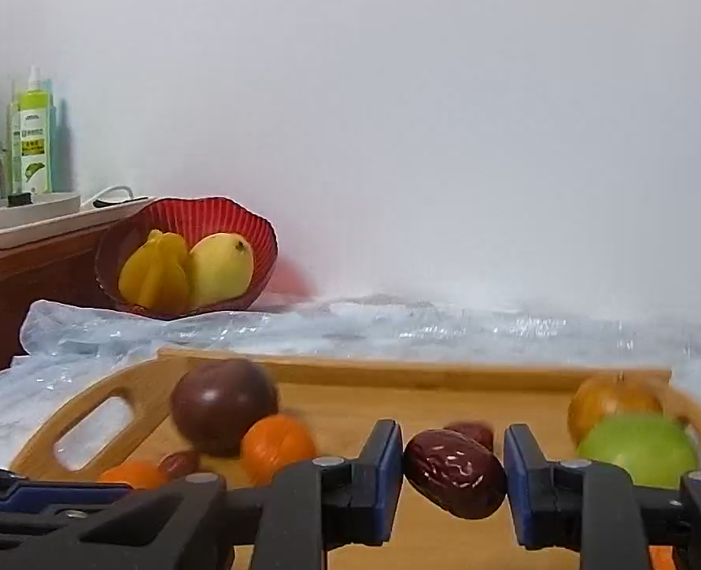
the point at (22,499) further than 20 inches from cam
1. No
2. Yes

1

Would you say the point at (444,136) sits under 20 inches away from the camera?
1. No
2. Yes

1

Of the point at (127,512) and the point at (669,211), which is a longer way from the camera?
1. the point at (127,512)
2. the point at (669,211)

2

